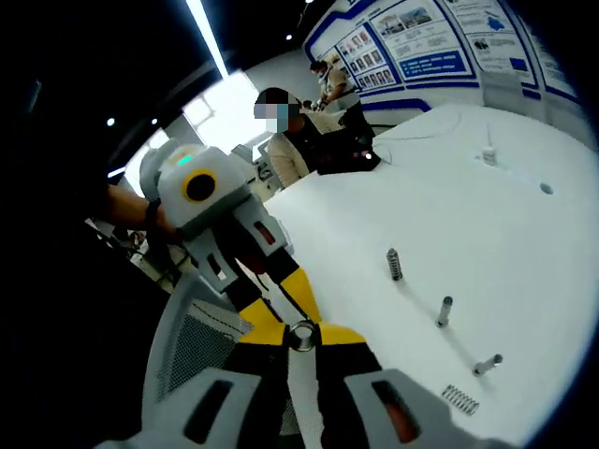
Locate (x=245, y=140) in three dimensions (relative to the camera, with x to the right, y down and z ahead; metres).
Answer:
(-1.265, -2.006, 3.887)

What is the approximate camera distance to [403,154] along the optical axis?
1.658 ft

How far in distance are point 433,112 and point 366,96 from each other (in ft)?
9.60

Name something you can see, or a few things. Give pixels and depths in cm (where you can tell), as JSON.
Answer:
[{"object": "small ring", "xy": [299, 335]}, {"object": "spring", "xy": [395, 265], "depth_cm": 23.2}]

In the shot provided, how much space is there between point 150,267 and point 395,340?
3.71m

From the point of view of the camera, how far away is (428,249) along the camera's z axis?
25.9 centimetres

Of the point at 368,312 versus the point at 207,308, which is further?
the point at 207,308

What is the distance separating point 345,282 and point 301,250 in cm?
14.2

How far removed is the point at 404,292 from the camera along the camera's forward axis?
23.4 centimetres

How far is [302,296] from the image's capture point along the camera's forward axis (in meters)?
0.13

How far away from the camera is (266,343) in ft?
0.25

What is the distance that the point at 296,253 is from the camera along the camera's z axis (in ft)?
1.37

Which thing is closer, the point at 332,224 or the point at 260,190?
the point at 332,224

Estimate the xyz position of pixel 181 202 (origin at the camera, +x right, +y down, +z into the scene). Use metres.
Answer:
(-0.090, -0.022, 0.125)

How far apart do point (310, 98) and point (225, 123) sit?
2017 millimetres

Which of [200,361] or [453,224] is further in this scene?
[453,224]

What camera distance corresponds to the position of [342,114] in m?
1.81

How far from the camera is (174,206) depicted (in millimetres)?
124
